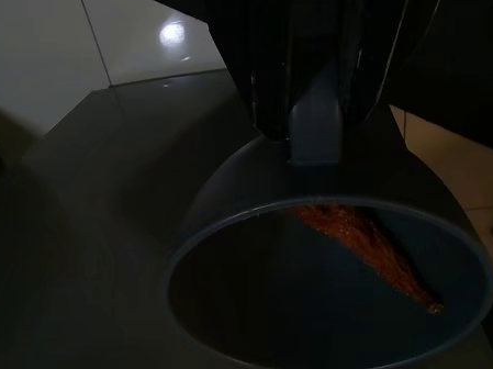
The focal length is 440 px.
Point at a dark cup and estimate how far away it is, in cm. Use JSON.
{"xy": [264, 290], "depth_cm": 16.8}
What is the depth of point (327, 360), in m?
0.16
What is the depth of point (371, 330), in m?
0.16
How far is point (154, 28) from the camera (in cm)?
76.0
